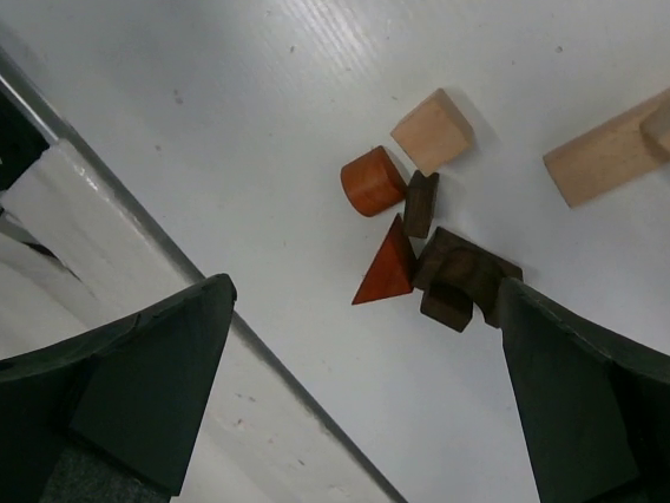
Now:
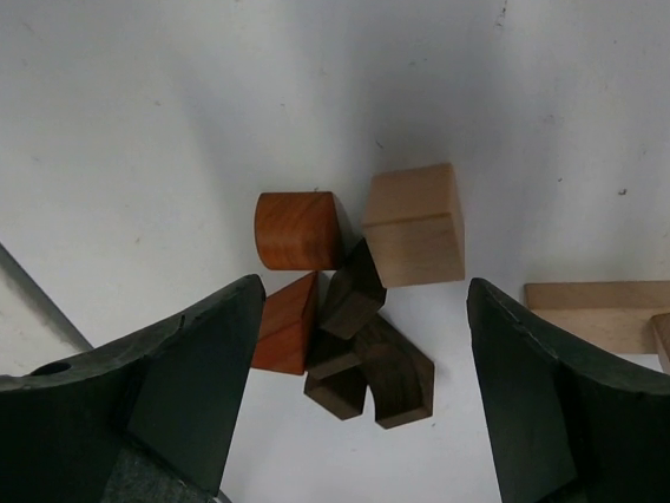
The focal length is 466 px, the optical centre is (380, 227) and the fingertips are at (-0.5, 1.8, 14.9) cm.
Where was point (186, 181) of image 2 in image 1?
[298, 182]
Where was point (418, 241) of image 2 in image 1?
[429, 129]
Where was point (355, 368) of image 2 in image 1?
[450, 284]
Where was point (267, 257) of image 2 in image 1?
[358, 205]
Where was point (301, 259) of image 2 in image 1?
[379, 195]
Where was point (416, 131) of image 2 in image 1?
[411, 78]
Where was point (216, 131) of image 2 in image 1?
[303, 138]
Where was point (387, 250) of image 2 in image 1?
[413, 144]
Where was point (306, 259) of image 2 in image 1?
[381, 194]
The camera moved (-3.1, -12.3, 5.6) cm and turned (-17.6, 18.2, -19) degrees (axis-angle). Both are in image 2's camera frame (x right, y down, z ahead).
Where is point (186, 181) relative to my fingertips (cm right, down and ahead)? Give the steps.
Match in image 1: (298, 182)
Lens distortion: small
Without the rotation = (298, 182) rotated by (17.6, -18.2, 19) degrees = (167, -44)
Shift in y = -44 - 181 = -225 px
Pixels from centre = -44 - 227 = -271 px
Depth = (focal length * move down - pixels from centre * move ahead) / shift = (466 * (-12.3) - (-271) * 5.6) / (-225) = (-5731.8 - (-1517.6)) / (-225) = -4214.2 / (-225) = 18.7 cm
Right of the camera = (x - centre x) * depth / focal length = (186 - 380) * 18.7 / 466 = -7.8 cm
Down from the camera = (y - centre y) * depth / focal length = (181 - 227) * 18.7 / 466 = -1.8 cm
From the fingertips = (right, down, depth) - fingertips = (-7.8, -1.8, 18.7) - (-0.5, 1.8, 14.9) = (-7.3, -3.6, 3.8) cm
Between the fingers? no
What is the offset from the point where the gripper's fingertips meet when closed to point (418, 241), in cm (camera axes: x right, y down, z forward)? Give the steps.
Match in image 1: (429, 129)
Lens distortion: small
Without the rotation = (429, 129) rotated by (17.6, -18.2, 19) degrees = (337, -37)
Shift in y = -37 - 241 = -278 px
Pixels from centre = -37 - 227 = -264 px
Depth = (focal length * move down - pixels from centre * move ahead) / shift = (466 * (-12.3) - (-264) * 5.6) / (-278) = (-5731.8 - (-1478.4)) / (-278) = -4253.4 / (-278) = 15.3 cm
Right of the camera = (x - centre x) * depth / focal length = (418 - 380) * 15.3 / 466 = 1.2 cm
Down from the camera = (y - centre y) * depth / focal length = (241 - 227) * 15.3 / 466 = 0.5 cm
From the fingertips = (right, down, depth) - fingertips = (1.2, 0.5, 15.3) - (-0.5, 1.8, 14.9) = (1.7, -1.3, 0.4) cm
Between the fingers? maybe
